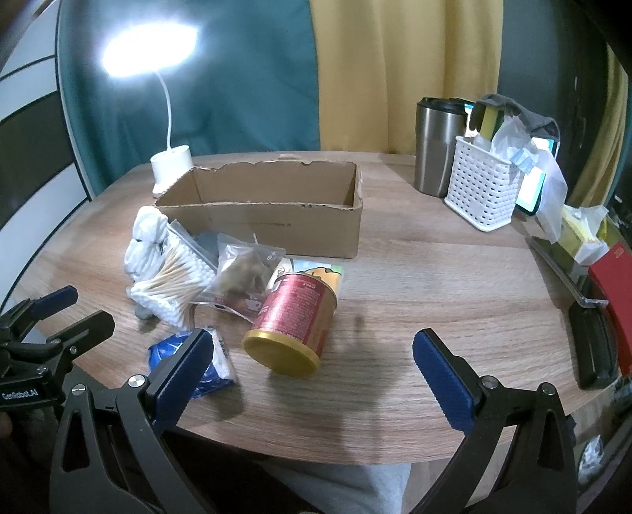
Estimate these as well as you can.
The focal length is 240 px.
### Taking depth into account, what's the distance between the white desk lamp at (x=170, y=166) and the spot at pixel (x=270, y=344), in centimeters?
Looks like 45.4 cm.

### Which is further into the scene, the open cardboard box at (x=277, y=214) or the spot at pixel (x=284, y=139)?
The spot at pixel (x=284, y=139) is the more distant one.

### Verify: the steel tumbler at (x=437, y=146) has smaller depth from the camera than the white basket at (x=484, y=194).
no

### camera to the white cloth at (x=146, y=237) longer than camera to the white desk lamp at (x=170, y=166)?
no

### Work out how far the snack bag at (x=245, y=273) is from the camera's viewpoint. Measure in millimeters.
The snack bag at (x=245, y=273) sits about 211 mm away.

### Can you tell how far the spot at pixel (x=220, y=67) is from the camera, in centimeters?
Close to 39.9 cm.

